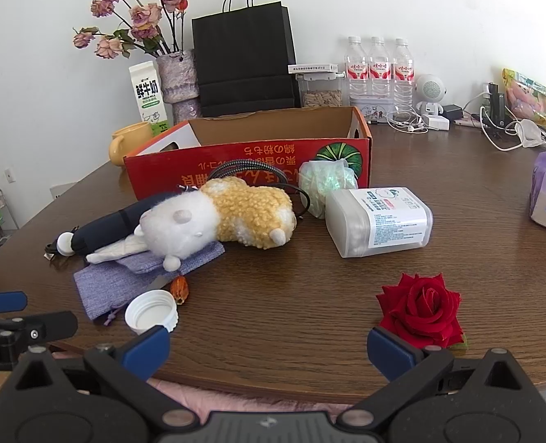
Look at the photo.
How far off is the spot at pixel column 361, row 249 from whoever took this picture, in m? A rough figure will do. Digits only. 0.24
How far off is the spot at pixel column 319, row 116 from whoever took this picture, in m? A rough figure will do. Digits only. 0.52
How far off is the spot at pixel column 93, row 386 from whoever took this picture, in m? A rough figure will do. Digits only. 0.07
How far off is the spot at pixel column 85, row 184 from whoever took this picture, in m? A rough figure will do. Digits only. 0.56
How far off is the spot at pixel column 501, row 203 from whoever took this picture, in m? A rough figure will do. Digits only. 0.31
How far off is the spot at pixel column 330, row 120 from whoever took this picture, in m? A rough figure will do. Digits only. 0.52
